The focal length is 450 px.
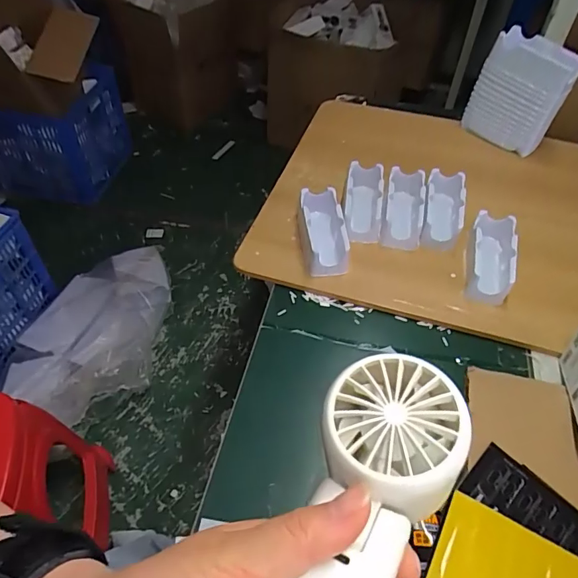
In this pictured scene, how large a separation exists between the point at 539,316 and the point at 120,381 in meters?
1.058

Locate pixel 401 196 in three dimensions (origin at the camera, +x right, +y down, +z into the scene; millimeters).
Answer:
(219, -179, 884)

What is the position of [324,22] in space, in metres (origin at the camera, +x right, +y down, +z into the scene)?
(0.170, -1.269, 2.173)

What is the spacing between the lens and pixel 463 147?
0.995 metres

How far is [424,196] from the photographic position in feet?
2.675

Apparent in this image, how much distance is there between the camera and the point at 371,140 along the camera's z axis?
1.008m

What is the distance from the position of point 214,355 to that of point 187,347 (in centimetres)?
9.8

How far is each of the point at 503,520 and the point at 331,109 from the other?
924 mm

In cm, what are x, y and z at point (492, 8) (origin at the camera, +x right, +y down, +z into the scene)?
(88.8, -122.6, 199.8)

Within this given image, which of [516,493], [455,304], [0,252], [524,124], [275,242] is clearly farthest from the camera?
[0,252]

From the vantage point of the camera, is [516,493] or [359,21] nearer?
[516,493]

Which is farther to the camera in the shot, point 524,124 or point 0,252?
point 0,252

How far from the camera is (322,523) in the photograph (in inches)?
5.72

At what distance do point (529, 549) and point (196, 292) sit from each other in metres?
1.338

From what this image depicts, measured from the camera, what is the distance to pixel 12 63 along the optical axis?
5.050ft

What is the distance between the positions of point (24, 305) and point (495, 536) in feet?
4.640

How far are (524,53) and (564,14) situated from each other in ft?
0.374

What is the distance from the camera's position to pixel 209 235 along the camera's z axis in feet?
5.704

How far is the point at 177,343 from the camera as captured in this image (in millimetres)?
1498

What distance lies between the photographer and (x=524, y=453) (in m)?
0.542

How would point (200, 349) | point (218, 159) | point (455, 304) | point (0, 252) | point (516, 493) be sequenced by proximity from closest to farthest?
1. point (516, 493)
2. point (455, 304)
3. point (0, 252)
4. point (200, 349)
5. point (218, 159)

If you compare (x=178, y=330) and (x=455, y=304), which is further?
(x=178, y=330)

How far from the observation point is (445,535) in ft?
1.571
